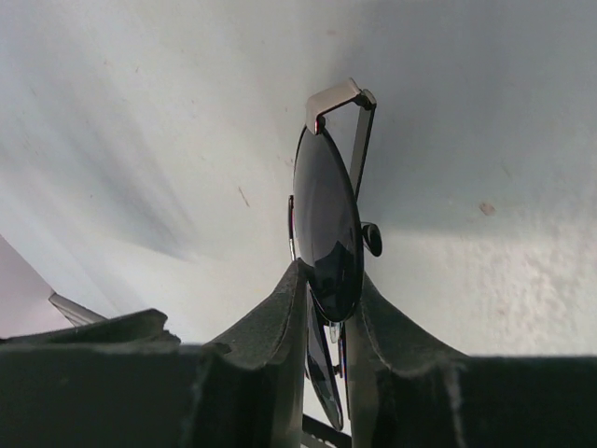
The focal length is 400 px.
Question: Would the spot at <473, 150> be more than 5 cm from the camera in this shot? Reply YES or NO.
Answer: YES

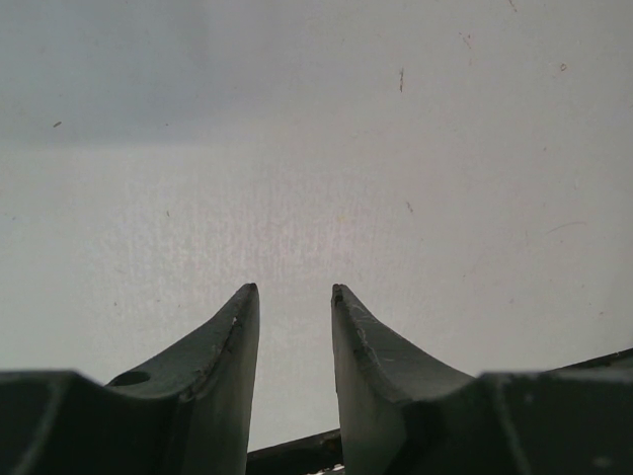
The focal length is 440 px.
Question: Would the spot at <608, 337> be more than 80 cm from the camera in this shot? Reply YES or NO.
Answer: NO

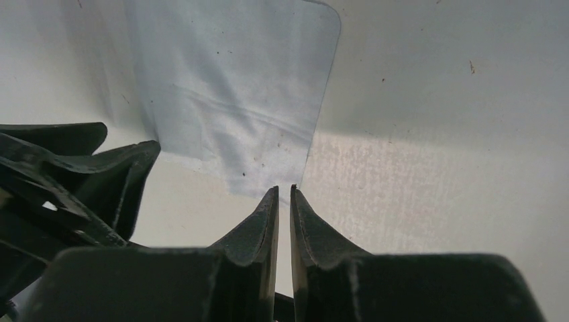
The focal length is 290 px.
Question: Would the spot at <71, 180> be more than 30 cm from the camera in this shot? Reply YES or NO.
Answer: NO

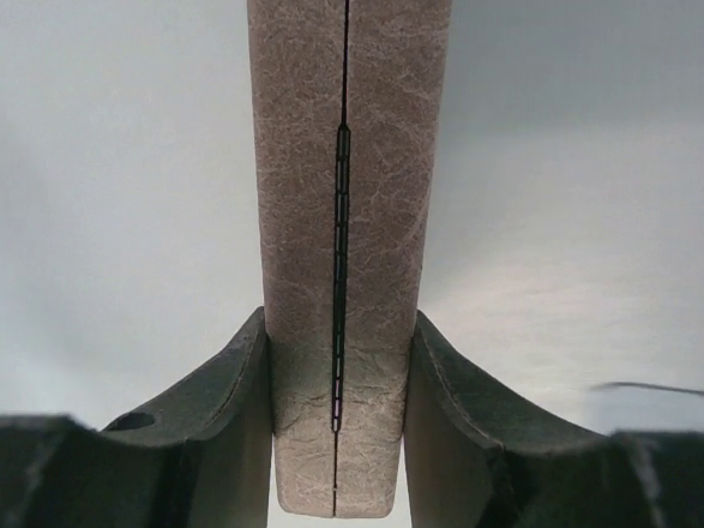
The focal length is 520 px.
Question: Would the spot at <65, 233> be more than 20 cm from the camera in this shot? Reply YES or NO.
Answer: YES

